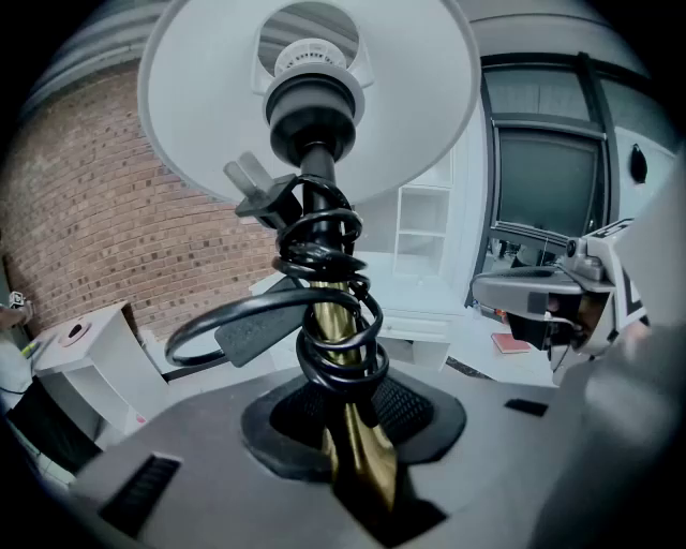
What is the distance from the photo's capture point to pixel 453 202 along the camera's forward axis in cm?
69.9

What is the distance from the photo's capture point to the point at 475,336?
1.015 meters

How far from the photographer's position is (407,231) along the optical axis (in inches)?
32.76

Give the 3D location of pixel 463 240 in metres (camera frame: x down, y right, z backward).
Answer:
(-0.224, 0.739, -0.862)

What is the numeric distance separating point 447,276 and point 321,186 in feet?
3.529

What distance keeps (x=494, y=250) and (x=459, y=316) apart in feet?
2.567

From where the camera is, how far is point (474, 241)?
32.49 inches

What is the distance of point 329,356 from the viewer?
2.87 inches

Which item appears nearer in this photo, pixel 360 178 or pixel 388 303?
pixel 360 178

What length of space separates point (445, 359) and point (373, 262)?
74.8 cm

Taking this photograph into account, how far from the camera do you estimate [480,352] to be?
88.5 centimetres

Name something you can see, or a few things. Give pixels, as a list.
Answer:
- black cord (334, 321)
- brass stem (353, 429)

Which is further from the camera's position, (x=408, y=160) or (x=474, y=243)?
(x=474, y=243)

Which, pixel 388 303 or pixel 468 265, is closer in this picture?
pixel 388 303

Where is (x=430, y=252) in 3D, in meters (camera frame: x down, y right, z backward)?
(-0.166, 0.587, -1.026)

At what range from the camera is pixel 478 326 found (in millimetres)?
1090

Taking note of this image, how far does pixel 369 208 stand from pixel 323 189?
43.48 inches

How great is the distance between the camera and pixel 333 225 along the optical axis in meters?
0.078
